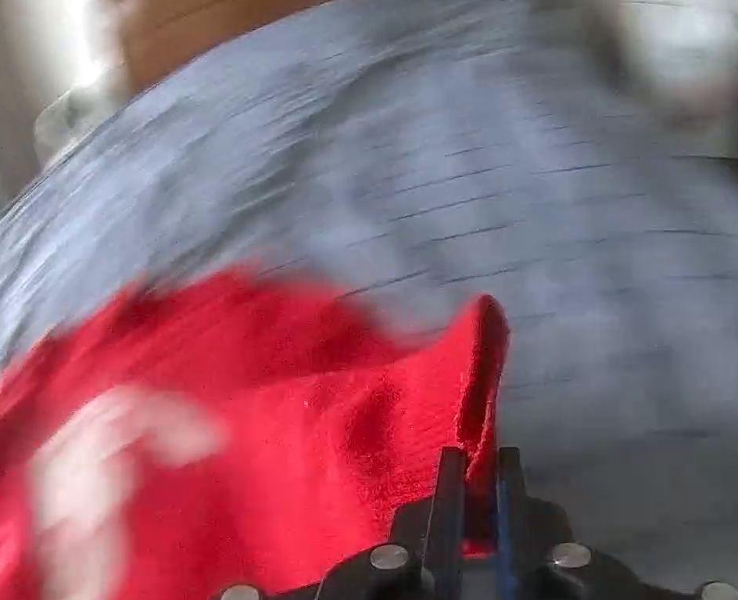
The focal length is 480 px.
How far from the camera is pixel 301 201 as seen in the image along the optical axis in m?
0.51

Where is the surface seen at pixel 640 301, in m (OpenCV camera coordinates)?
(0.169, -0.001, 0.270)

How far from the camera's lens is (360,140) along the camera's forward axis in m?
0.63

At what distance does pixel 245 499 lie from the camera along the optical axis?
235mm

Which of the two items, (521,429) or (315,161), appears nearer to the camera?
(521,429)

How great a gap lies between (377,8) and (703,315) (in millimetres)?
1368

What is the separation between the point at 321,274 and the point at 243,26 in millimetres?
1604

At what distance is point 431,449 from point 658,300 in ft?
0.66

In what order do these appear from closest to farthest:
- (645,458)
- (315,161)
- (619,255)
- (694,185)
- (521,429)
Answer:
(645,458) < (521,429) < (619,255) < (694,185) < (315,161)

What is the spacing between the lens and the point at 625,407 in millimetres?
221

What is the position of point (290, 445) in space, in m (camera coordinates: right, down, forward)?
(-0.042, 0.072, 0.237)

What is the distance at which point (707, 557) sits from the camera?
15.0cm

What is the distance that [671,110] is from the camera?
1.25m

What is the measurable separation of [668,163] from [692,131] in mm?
1220

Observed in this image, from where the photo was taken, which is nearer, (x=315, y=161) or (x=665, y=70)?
(x=315, y=161)

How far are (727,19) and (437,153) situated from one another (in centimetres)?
131.5

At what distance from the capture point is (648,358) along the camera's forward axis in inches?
9.26

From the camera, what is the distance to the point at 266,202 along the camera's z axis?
1.724 ft

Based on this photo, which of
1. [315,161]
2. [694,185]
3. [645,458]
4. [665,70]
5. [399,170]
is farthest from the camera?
[665,70]

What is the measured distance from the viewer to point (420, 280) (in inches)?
13.81

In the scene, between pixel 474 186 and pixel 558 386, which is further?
pixel 474 186

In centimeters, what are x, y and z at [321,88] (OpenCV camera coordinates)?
(-12.0, -45.7, 98.2)

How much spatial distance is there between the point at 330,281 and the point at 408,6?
4.107ft
